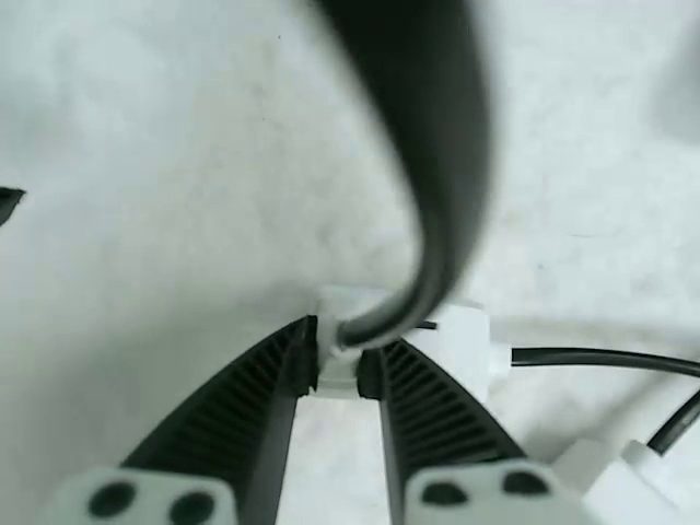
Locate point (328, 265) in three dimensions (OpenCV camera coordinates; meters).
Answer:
(-0.010, 0.001, 0.144)

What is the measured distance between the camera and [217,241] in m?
0.14

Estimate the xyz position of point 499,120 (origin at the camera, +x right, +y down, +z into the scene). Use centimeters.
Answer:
(4.1, -4.2, 14.6)

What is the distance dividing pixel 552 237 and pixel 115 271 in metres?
0.13

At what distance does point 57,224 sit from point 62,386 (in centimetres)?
4.6

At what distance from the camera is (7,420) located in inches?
5.52

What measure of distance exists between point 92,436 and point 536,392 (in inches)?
5.09

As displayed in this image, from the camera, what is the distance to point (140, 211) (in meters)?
0.14

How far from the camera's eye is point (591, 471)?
0.421 feet

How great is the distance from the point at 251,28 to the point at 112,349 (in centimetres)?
10.0

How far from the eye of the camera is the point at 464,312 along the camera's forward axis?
139mm

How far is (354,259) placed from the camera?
14.4cm

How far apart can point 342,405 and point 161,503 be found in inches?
3.09

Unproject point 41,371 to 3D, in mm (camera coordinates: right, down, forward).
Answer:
(-91, 31, 141)

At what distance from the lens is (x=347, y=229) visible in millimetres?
144

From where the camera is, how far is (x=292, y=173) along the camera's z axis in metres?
0.14

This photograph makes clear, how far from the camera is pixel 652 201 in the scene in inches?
5.83

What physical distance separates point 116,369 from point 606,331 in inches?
5.65
